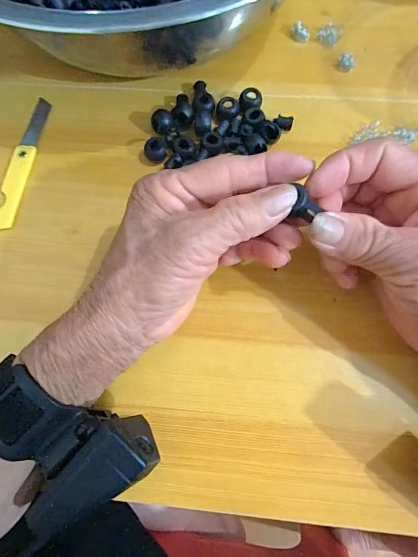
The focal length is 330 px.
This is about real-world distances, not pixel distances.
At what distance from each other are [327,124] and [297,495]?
25.9 cm

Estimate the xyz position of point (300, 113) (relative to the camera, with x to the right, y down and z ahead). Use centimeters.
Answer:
(7.1, -12.8, 26.0)

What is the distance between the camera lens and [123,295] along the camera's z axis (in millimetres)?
155

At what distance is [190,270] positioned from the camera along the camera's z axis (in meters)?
0.154

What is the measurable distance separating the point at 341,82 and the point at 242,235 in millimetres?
196

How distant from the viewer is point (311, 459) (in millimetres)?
201

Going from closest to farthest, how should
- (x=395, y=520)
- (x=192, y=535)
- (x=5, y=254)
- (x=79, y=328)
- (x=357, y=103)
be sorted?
1. (x=79, y=328)
2. (x=395, y=520)
3. (x=5, y=254)
4. (x=357, y=103)
5. (x=192, y=535)

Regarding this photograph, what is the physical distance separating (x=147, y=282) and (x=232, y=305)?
0.088 meters

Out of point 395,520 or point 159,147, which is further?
point 159,147

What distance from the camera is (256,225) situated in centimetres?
16.2

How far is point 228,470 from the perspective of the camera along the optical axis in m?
0.202

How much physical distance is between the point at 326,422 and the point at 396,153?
15.7cm

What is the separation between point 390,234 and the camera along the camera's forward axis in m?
0.162

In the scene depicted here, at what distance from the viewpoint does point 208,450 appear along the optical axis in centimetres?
20.4

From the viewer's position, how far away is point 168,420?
0.679 ft

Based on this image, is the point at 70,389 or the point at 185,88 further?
the point at 185,88

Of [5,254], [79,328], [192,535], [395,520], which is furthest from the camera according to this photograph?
[192,535]

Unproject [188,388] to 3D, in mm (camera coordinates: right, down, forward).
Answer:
(-14, 71, 213)

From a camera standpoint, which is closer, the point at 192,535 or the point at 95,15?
the point at 95,15

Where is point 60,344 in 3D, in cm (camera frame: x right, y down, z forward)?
(-7.2, 3.2, 16.0)

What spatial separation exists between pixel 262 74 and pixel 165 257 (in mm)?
211

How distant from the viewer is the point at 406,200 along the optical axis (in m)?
0.173

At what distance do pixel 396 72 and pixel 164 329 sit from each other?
0.278m
